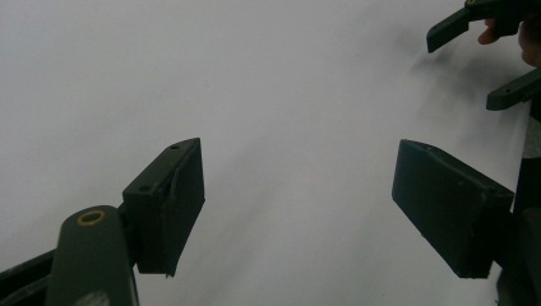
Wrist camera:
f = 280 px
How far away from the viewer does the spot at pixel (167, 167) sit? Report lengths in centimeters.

Somewhere near 8 centimeters.

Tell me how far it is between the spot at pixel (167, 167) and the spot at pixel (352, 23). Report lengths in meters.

It's about 0.29 meters.

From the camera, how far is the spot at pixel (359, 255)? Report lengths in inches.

It's about 7 inches away.

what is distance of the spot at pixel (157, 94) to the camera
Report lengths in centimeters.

The spot at pixel (157, 94) sits about 20 centimeters away.

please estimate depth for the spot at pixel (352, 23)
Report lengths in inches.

Approximately 12 inches.

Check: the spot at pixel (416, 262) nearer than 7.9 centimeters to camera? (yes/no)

No

